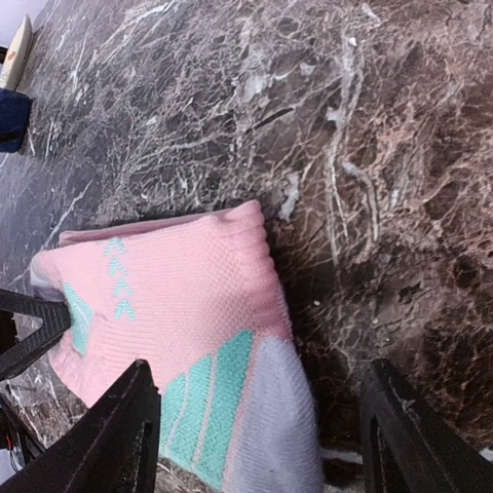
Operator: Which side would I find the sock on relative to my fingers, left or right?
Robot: left
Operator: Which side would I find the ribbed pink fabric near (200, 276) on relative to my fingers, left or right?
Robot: left
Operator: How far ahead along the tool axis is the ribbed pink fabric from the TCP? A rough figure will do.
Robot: roughly 4 centimetres
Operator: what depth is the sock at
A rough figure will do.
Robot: roughly 13 centimetres
